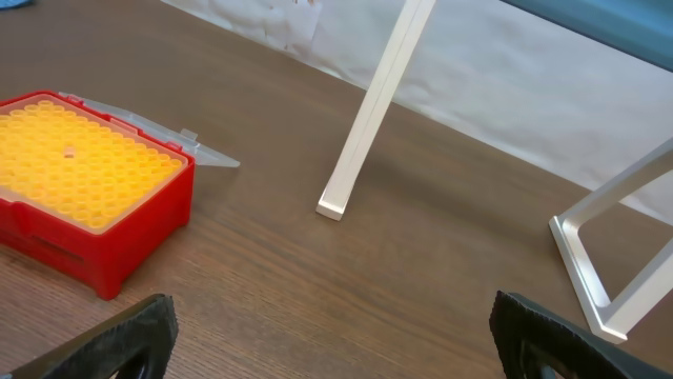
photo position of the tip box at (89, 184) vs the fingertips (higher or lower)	higher
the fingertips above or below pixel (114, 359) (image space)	above
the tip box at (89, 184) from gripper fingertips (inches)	6.9
